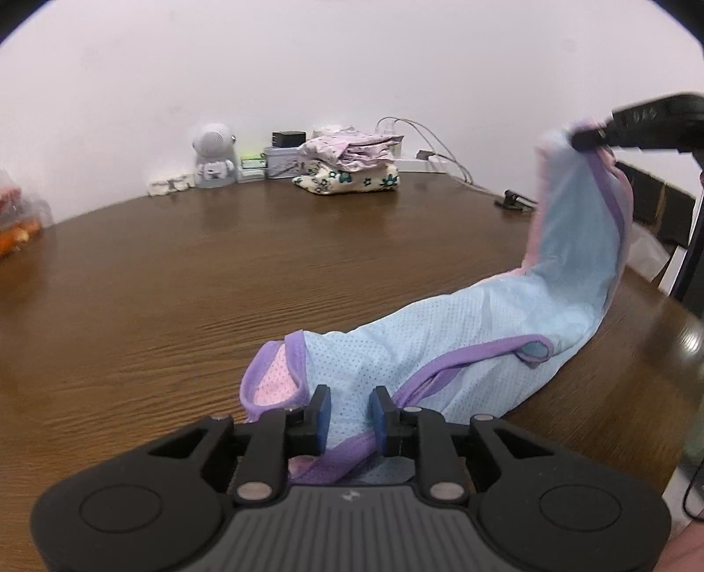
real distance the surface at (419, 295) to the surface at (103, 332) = 26.9 cm.
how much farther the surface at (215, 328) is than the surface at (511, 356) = 5.1 cm.
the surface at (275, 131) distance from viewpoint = 60.3 cm.
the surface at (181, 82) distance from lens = 45.7 cm.
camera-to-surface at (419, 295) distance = 27.2 cm.
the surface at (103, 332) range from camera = 21.1 cm.
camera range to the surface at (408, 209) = 46.3 cm.
